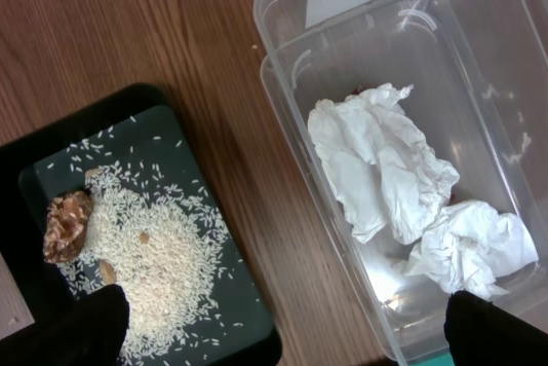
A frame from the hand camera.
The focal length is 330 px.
In the direction the gripper is pointing, how far off is the black tray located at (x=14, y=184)?
[A] 116 millimetres
[B] 210 millimetres
[C] 65 millimetres

[B] 210 millimetres

